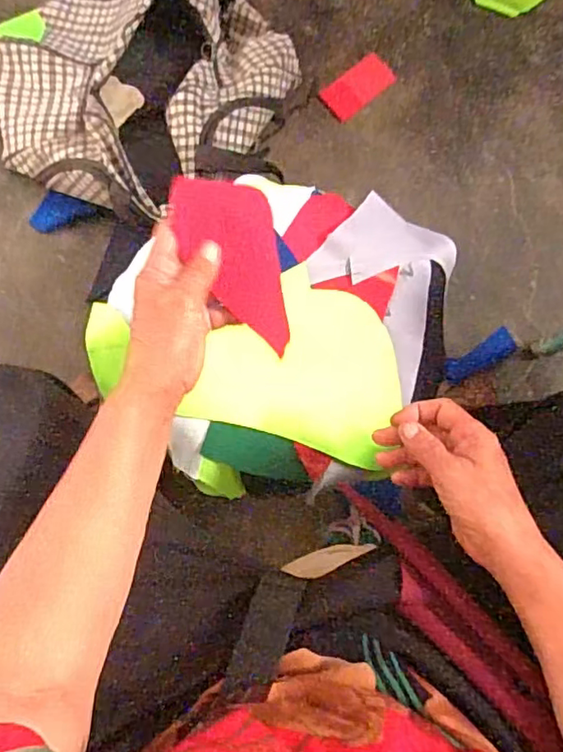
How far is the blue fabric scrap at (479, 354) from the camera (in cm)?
95.9
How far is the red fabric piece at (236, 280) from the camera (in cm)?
46.0
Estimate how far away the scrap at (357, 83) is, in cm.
104.0
